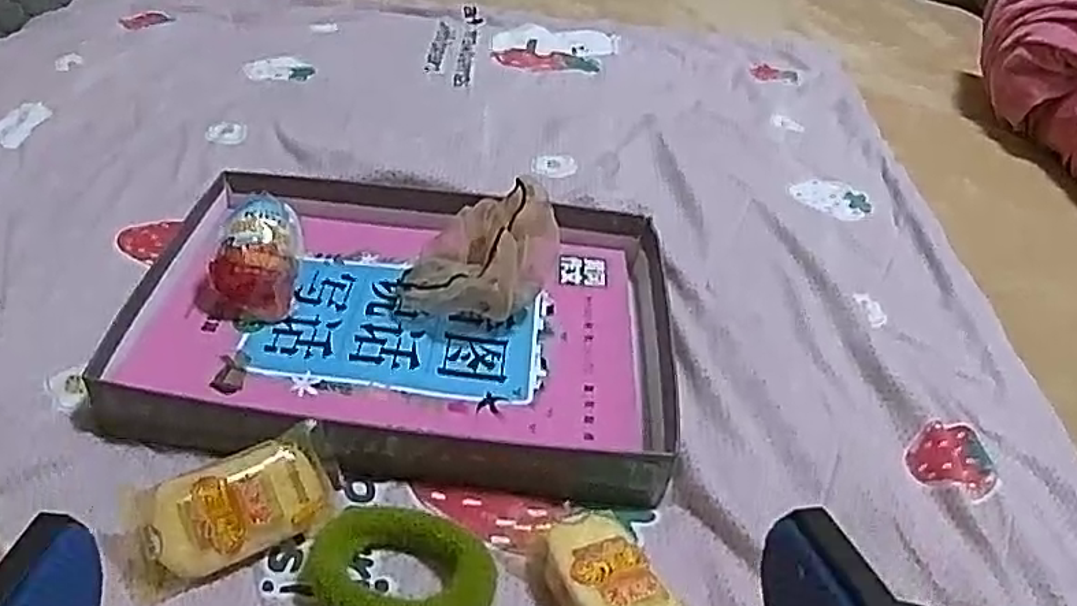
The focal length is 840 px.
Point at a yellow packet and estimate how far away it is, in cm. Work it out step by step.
Position in the image: (197, 524)
Endpoints: (209, 462), (248, 560)
Apparent span = sqrt((248 - 209)**2 + (560 - 462)**2) = 105 px
Real span ~ 4.6 cm
Distance = focal length * real span / apparent span = 840 * 4.6 / 105 = 36.8 cm
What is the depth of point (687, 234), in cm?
59.4
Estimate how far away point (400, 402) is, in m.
0.450
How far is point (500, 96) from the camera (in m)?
0.773
